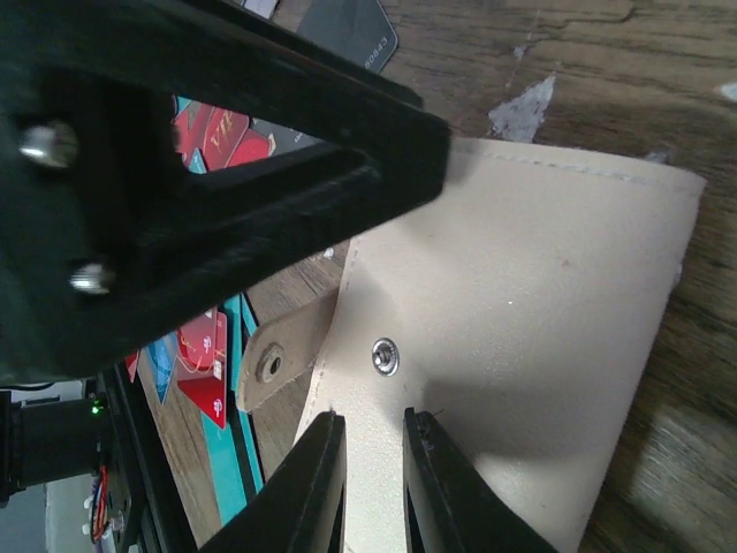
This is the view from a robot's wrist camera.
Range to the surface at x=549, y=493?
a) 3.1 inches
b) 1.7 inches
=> a) 3.1 inches
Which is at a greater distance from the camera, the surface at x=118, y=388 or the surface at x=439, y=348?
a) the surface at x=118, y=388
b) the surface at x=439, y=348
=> a) the surface at x=118, y=388
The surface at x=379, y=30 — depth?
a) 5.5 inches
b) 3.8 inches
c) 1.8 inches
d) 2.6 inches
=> a) 5.5 inches
